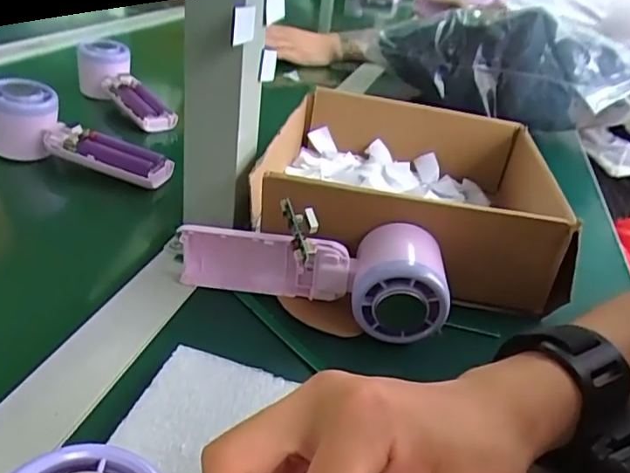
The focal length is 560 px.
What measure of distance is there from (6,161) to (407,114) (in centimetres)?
36.2

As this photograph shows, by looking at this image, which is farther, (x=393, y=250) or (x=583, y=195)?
(x=583, y=195)

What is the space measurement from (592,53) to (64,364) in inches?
24.71

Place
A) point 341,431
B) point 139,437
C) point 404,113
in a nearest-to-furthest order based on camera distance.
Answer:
point 341,431 < point 139,437 < point 404,113

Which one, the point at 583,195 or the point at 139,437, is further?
the point at 583,195

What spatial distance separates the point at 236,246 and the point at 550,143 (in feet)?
1.66

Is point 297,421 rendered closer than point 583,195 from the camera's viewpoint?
Yes

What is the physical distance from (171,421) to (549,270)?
250 mm

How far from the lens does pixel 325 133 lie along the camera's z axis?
1.721ft

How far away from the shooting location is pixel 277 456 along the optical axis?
0.18 metres

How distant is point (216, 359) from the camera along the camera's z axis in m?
0.29

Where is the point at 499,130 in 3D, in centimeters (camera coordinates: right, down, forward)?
(17.3, -9.9, 52.9)

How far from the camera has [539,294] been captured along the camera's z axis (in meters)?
0.37

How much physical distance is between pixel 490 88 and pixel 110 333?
57.4cm

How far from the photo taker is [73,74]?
658mm

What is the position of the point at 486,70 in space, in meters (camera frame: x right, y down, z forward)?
(0.213, -0.206, 0.700)

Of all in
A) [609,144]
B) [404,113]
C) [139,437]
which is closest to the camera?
[139,437]

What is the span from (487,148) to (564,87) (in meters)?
0.13

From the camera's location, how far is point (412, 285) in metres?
0.32

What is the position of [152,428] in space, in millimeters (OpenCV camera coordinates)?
(-74, 87, 257)

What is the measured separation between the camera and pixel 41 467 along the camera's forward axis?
0.569 ft

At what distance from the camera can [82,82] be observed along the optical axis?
2.144 ft

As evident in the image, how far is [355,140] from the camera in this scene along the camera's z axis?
2.015ft
